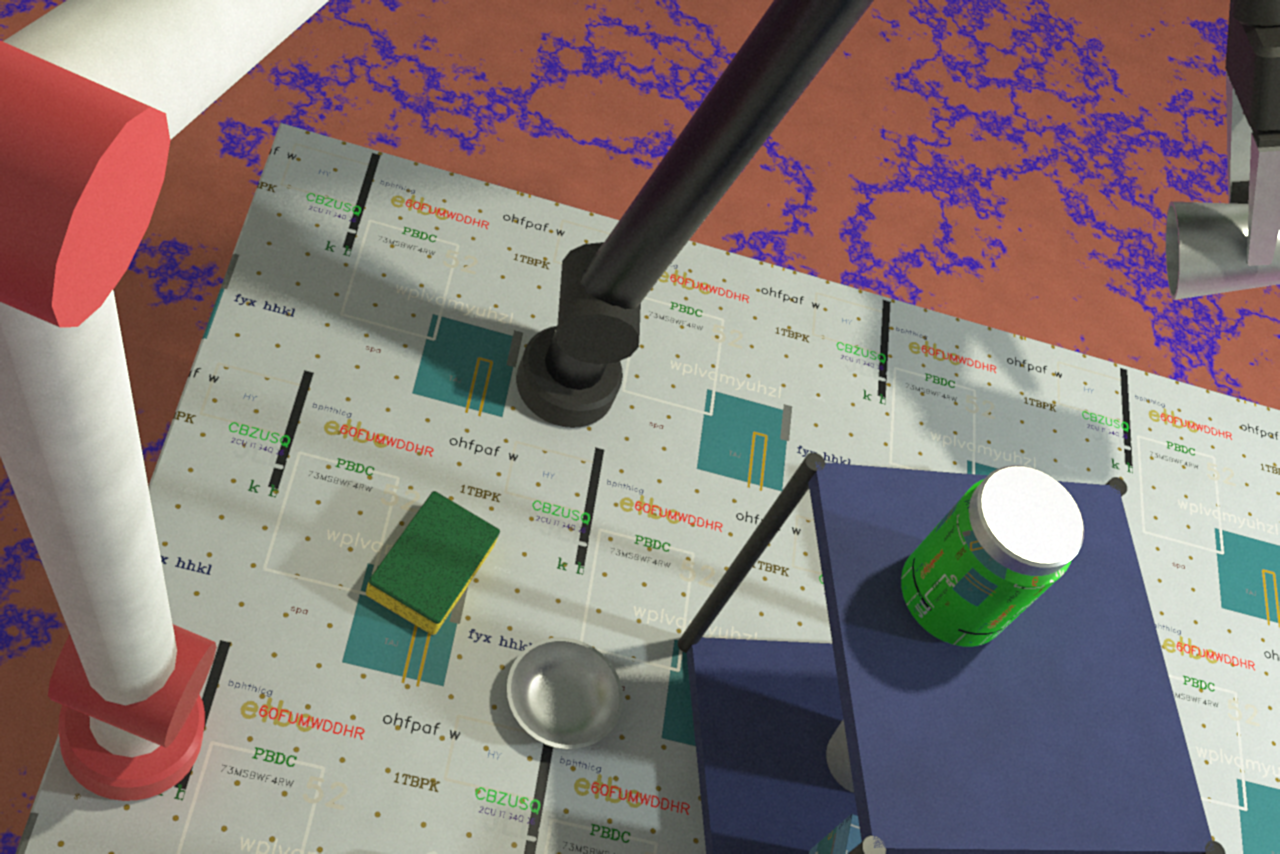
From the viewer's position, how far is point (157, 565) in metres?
0.826

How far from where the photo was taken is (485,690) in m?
1.212

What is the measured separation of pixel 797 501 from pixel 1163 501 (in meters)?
0.571

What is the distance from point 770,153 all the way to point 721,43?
0.775 feet

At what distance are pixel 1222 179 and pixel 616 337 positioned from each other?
6.218 ft

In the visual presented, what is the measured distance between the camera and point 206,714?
114.5 centimetres

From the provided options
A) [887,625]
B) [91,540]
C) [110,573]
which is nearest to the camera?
[91,540]

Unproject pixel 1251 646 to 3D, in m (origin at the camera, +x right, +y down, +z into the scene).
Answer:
(0.548, 0.197, 1.434)

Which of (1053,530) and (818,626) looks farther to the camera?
(818,626)

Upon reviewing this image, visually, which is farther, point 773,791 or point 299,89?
point 299,89

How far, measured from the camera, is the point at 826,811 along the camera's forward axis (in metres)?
1.218

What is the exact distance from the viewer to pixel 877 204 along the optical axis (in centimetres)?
253.6

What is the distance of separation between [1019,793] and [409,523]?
0.516 metres

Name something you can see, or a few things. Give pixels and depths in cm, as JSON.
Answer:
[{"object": "jar", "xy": [992, 555], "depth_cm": 91.8}, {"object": "sponge", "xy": [432, 562], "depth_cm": 122.8}]

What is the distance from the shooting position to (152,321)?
2064 mm

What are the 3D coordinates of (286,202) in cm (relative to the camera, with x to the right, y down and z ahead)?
(-31.0, -19.7, 140.4)

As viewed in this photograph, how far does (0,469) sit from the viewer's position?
74.84 inches

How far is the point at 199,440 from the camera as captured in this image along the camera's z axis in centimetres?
125.8
